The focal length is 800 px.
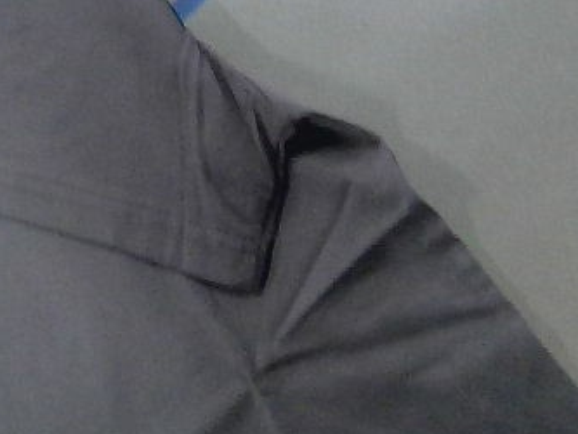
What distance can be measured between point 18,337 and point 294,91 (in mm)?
164

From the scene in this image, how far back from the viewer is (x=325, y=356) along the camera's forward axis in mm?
298

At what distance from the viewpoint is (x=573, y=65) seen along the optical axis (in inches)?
11.36

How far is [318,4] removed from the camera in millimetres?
315

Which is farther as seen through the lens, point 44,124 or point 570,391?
point 44,124

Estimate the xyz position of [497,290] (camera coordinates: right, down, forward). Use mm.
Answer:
(71, 25, 285)

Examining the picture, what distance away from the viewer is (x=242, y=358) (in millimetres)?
310

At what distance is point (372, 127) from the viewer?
1.011 feet

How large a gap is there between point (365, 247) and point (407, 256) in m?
0.01

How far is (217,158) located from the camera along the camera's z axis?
1.032ft

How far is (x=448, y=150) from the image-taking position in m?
0.30

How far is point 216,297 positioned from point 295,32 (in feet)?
0.36

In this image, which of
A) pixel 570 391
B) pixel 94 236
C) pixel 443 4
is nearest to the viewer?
pixel 570 391

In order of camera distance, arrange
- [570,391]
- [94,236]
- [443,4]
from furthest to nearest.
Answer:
[94,236] > [443,4] > [570,391]

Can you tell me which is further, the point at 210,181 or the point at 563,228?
the point at 210,181

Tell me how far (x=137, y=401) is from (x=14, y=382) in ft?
0.21

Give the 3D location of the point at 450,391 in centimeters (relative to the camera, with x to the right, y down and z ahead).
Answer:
(5.6, 6.1, 28.7)

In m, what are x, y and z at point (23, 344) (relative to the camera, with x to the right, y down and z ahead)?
(-0.118, 0.057, 0.348)

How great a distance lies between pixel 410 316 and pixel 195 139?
4.24 inches

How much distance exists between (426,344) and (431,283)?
0.02 metres

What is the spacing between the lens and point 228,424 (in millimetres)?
311

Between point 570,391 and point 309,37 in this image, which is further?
point 309,37

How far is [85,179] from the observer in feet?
1.09
